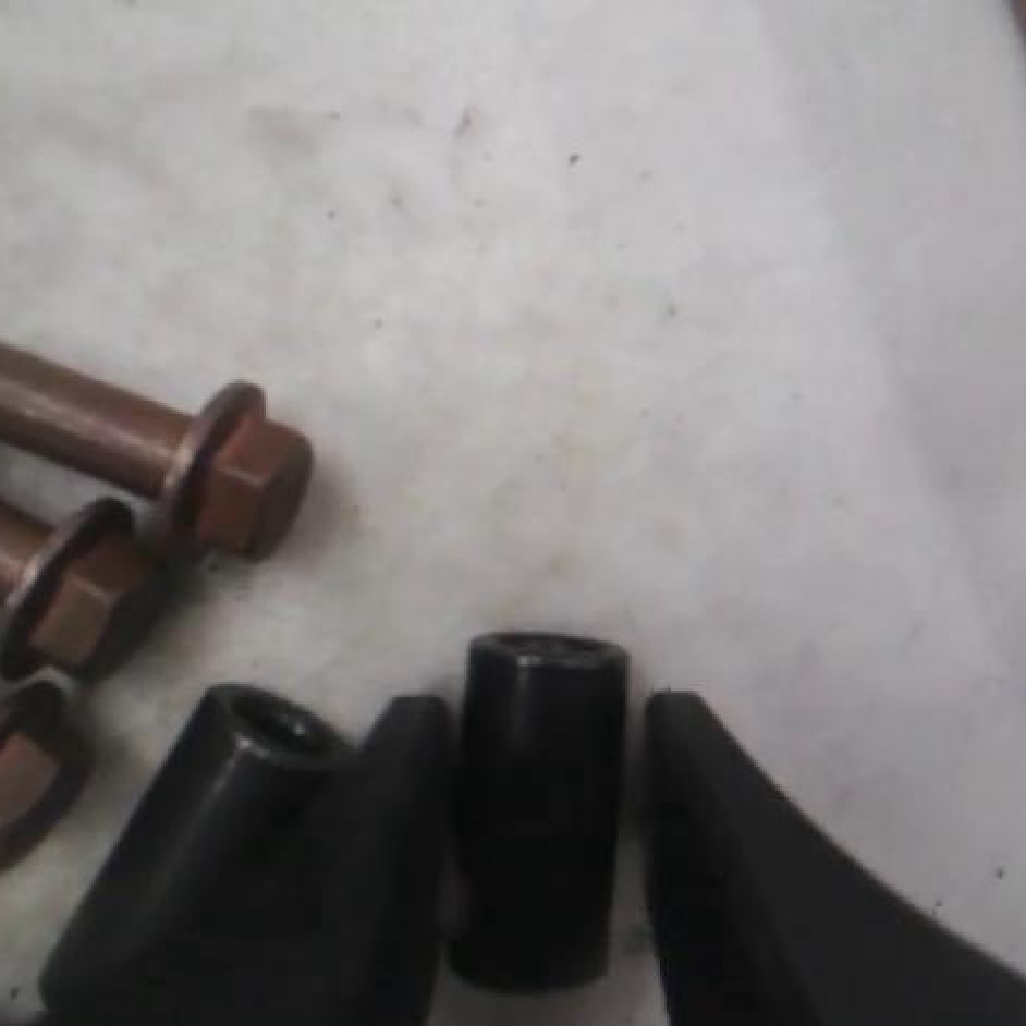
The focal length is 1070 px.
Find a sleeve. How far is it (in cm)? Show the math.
Pixel: (541, 839)
Edges: (528, 991), (546, 634)
Size in pixels = sqrt((546 - 528)**2 + (991 - 634)**2) = 357 px
Real size ~ 3.6 cm
Distance from the camera = focal length * real size / size in pixels = 1070 * 3.6 / 357 = 10.8 cm
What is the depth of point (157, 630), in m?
0.120
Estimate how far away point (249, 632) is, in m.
0.121
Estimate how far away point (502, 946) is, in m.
0.109
